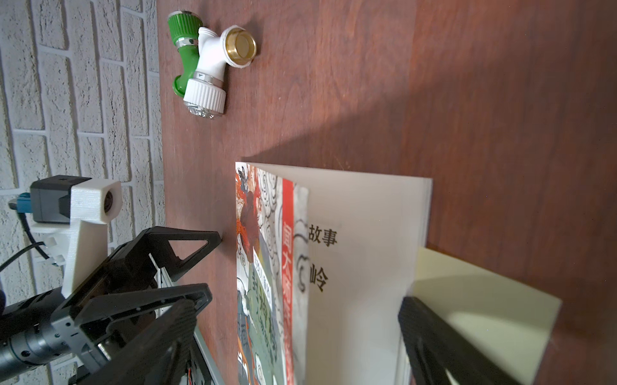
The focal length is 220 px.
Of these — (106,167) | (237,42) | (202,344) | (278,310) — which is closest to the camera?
(278,310)

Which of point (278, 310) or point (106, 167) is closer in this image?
point (278, 310)

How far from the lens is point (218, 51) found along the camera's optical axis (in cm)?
19.5

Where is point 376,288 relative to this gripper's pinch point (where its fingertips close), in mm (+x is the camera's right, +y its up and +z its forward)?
(35, 8, 4)

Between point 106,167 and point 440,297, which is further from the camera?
point 106,167

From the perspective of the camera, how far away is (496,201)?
0.074 meters

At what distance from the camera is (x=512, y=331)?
0.243 feet

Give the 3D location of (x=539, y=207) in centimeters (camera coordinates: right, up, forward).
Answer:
(7.5, -0.5, 6.7)

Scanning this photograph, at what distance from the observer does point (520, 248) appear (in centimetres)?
7.1

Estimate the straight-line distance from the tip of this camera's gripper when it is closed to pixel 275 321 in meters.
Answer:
0.026

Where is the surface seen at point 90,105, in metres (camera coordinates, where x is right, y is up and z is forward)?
(-0.490, 0.183, 0.506)

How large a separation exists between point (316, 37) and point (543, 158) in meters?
0.119

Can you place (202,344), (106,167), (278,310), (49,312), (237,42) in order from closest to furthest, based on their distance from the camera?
(278,310), (237,42), (49,312), (202,344), (106,167)

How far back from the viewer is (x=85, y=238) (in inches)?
7.56

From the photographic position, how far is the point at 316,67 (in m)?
0.132

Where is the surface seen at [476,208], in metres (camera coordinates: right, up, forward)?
(0.065, -0.007, 0.079)

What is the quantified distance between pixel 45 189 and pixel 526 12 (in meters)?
0.315

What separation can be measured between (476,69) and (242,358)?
0.266 m

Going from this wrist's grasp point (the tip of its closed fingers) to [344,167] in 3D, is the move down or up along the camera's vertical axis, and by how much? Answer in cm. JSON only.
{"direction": "up", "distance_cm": 6.2}

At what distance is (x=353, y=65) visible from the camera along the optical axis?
112 millimetres

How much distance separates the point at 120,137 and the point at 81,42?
198 millimetres

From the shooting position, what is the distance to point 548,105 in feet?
0.210

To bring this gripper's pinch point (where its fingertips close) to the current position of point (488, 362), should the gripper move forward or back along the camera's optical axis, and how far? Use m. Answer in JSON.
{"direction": "back", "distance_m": 0.035}

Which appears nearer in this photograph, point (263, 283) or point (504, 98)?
point (504, 98)

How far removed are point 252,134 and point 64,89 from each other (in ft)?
1.883

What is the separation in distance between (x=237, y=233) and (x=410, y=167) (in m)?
0.165

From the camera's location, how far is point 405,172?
0.096 metres
